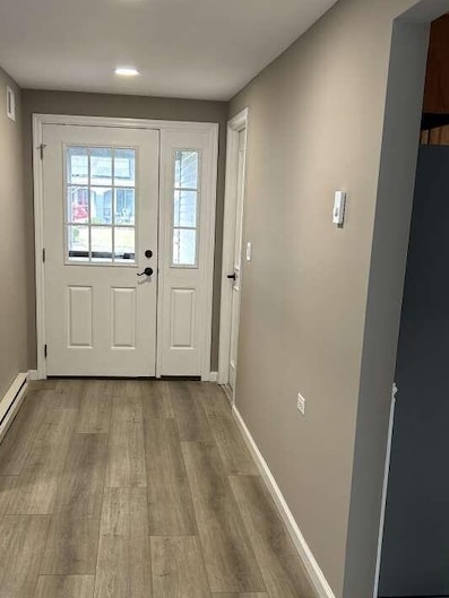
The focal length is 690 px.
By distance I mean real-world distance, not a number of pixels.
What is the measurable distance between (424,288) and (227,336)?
10.9ft

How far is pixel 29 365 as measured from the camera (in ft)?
18.7

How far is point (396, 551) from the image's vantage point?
267 centimetres

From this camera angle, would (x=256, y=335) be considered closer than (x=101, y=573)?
No

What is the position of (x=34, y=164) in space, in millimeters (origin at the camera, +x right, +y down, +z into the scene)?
(-1494, -1048, 5499)

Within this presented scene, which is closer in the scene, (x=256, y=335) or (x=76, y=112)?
(x=256, y=335)

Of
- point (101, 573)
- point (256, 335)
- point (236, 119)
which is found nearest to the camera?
point (101, 573)

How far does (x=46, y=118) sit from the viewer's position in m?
5.47

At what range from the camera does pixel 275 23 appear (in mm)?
3160

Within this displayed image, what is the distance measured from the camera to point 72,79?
489cm

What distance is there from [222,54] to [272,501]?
2425 millimetres

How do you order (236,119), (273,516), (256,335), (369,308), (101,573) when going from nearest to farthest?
(369,308) → (101,573) → (273,516) → (256,335) → (236,119)

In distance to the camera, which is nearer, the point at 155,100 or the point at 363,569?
the point at 363,569

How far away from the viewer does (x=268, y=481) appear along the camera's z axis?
3735 millimetres

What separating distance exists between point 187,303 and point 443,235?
3.52 metres

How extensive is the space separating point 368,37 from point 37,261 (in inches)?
149

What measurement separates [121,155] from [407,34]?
3.67 metres

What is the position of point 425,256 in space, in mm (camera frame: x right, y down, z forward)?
(725, -151, 2510)

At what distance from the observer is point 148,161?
5616 mm

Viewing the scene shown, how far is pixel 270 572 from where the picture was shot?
9.35 ft

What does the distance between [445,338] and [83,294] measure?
3735 mm

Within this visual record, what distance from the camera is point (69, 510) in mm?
3327

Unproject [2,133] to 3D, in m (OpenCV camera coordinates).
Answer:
(-1.46, -1.08, 4.62)
